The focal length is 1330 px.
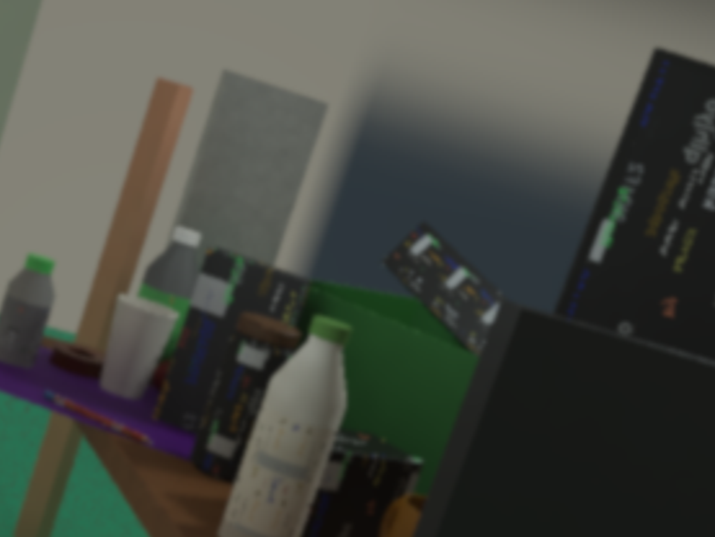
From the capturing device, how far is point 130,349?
53.27 inches

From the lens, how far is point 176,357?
1.314 meters

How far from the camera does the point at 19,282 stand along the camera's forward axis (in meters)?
1.326

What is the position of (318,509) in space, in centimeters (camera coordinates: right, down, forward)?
(-3.2, 19.7, 109.0)

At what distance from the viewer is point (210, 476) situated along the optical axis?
1179 mm

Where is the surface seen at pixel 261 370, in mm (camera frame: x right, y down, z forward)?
(-84, 89, 1166)

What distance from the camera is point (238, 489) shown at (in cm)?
101.5

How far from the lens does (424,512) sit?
2.284 ft

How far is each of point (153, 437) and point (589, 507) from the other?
24.24 inches

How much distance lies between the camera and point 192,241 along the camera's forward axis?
147.1cm

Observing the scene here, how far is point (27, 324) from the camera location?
132.6 cm
